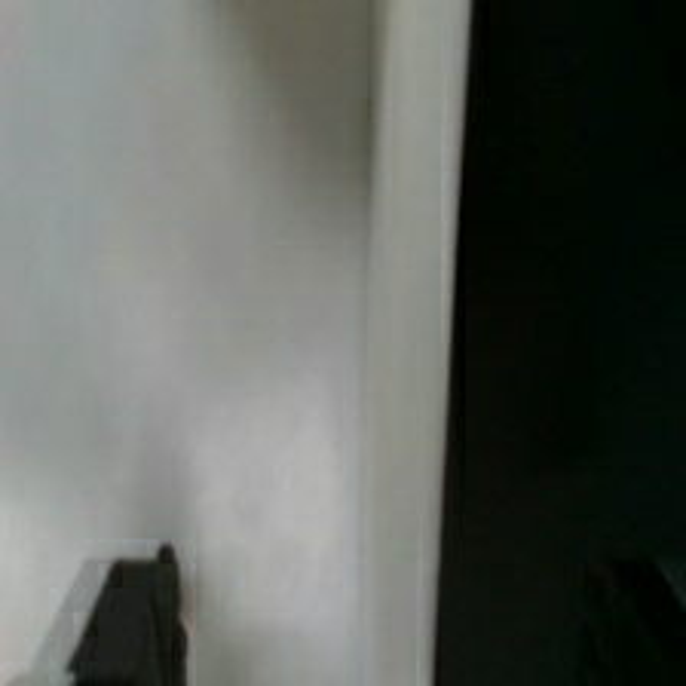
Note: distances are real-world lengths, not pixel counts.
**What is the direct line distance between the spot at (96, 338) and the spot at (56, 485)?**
Close to 0.017 metres.

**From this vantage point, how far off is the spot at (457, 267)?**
Its depth is about 0.084 metres.

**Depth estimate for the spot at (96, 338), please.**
The spot at (96, 338) sits about 0.079 metres away.

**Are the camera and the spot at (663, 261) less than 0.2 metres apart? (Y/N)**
Y

